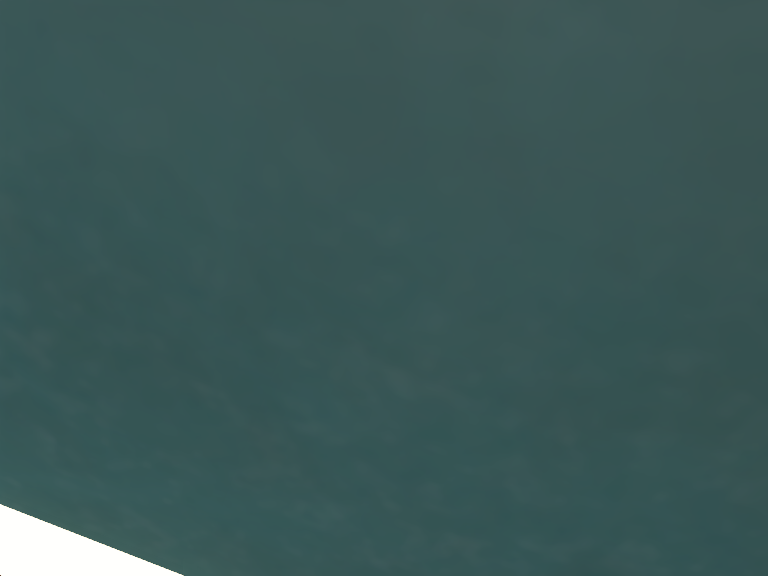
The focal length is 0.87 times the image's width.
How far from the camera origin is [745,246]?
28.41 inches

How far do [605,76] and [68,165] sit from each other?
0.64 m

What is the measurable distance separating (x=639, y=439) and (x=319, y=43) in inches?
25.46

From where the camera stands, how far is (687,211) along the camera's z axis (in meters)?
0.71

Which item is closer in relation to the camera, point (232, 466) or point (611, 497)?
point (611, 497)

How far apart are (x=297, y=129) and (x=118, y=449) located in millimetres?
700

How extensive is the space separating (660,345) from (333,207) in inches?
16.83

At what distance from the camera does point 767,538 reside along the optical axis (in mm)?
956

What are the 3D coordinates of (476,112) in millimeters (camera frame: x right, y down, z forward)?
(96, -183, 700)

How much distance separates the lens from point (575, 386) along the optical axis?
0.87 metres

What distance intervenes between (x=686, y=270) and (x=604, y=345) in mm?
136

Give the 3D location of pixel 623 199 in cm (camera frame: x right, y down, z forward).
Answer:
(25.7, -9.5, 72.0)

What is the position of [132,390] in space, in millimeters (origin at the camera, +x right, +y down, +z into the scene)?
(-395, 161, 1055)

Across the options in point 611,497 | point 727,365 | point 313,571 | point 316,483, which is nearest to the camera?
point 727,365

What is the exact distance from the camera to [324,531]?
115.9 centimetres

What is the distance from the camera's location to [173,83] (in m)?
0.75

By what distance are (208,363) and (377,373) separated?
25.5cm

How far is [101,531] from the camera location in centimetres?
130.6

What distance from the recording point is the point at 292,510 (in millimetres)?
1145

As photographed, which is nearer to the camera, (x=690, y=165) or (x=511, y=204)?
(x=690, y=165)

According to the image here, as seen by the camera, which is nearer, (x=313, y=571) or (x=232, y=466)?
(x=232, y=466)

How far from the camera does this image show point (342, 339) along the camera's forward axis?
90.9 centimetres

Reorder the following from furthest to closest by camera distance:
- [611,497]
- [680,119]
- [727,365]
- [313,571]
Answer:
[313,571], [611,497], [727,365], [680,119]
